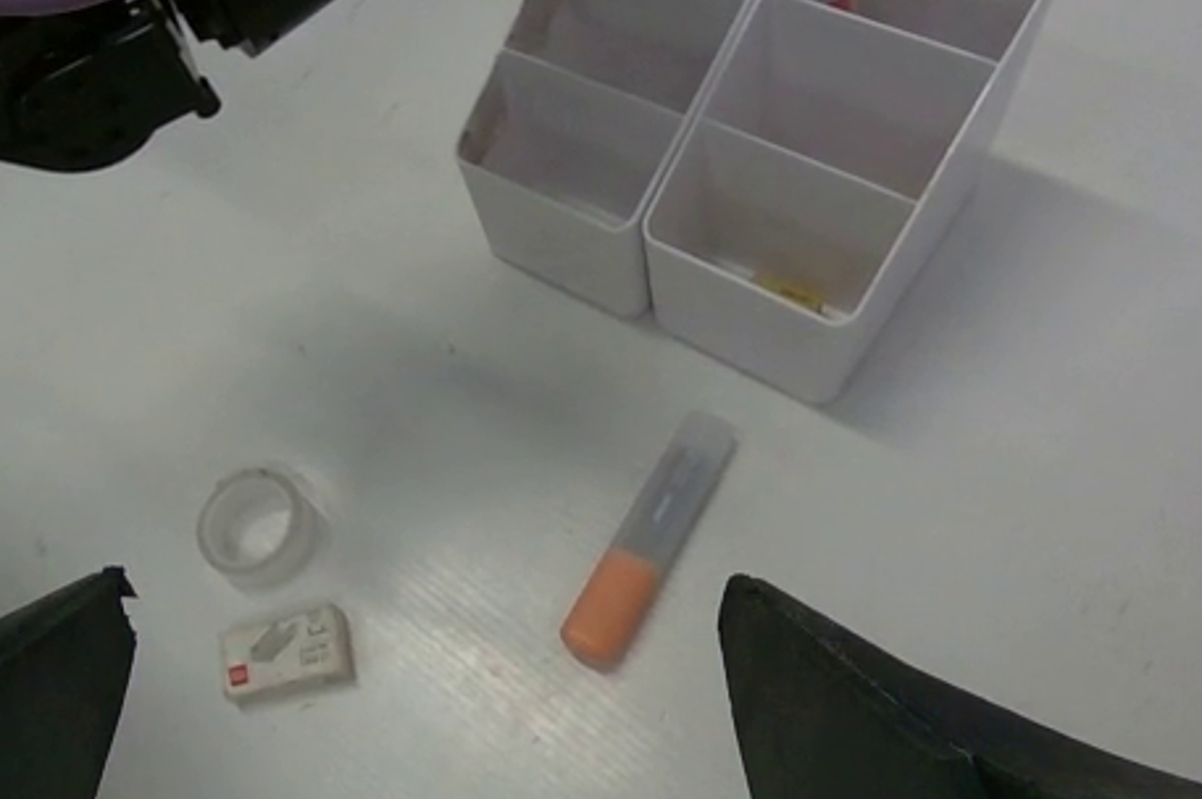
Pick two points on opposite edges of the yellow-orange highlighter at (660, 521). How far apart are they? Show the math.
Real size ≈ 12.1 cm
Opposite edges: (582, 661), (719, 418)
Size in pixels = sqrt((719 - 582)^2 + (661 - 418)^2) = 279 px
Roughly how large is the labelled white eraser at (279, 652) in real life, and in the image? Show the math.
Real size ≈ 5.4 cm
Opposite edges: (225, 661), (347, 641)
Size in pixels = sqrt((347 - 225)^2 + (661 - 641)^2) = 124 px
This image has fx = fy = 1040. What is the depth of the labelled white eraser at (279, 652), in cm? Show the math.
Distance from the camera = focal length * real size / size in pixels = 1040 * 5.4 / 124 = 45.3 cm
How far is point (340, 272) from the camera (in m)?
0.529
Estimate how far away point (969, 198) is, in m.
0.467
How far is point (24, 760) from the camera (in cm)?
11.4
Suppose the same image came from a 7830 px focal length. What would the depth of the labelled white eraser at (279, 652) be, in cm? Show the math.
Distance from the camera = focal length * real size / size in pixels = 7830 * 5.4 / 124 = 341.0 cm
